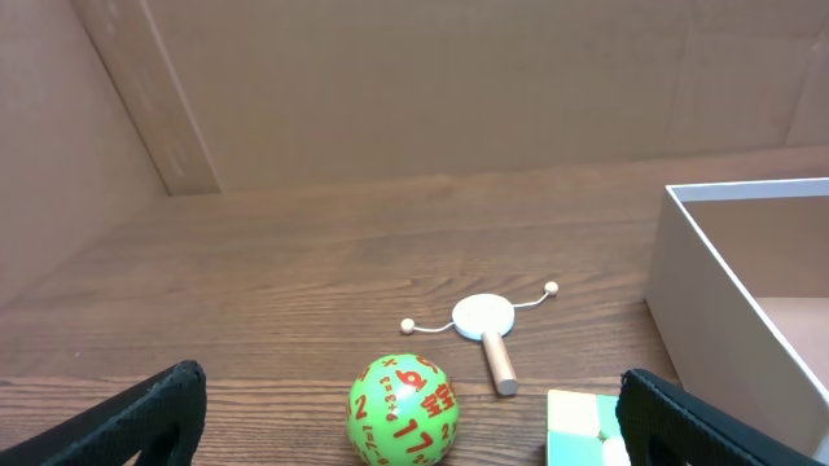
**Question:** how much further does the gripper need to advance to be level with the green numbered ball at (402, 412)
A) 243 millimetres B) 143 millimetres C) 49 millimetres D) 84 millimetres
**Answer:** D

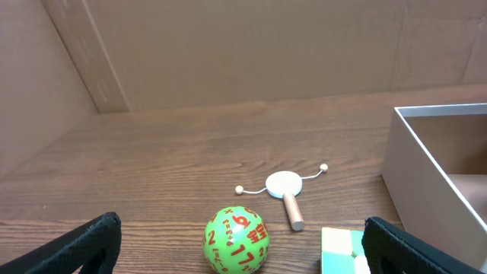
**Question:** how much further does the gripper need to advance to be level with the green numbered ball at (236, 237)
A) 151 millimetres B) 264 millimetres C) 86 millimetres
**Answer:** C

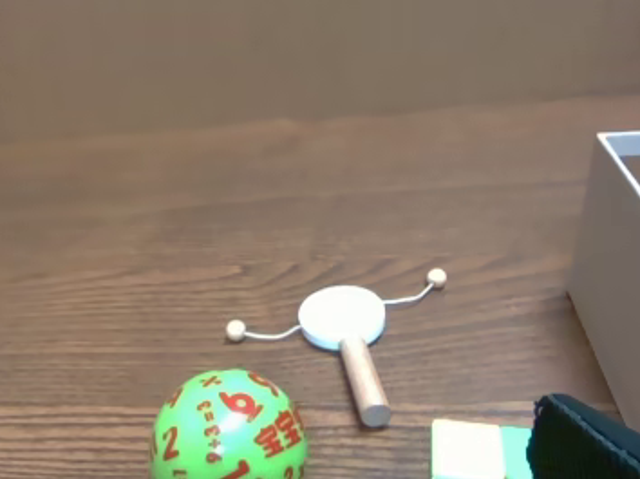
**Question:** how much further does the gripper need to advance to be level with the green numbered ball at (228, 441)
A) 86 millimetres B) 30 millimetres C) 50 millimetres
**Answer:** A

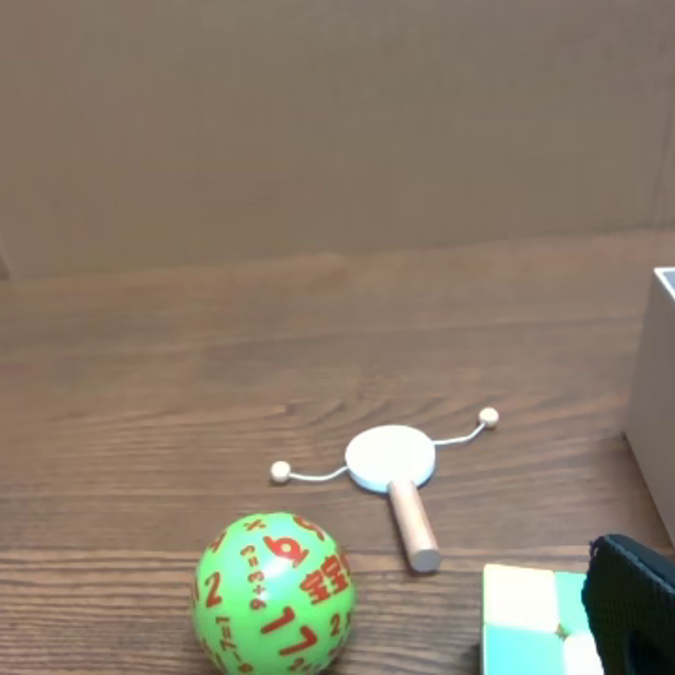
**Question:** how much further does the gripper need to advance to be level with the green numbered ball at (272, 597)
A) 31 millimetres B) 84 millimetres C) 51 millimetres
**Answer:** B

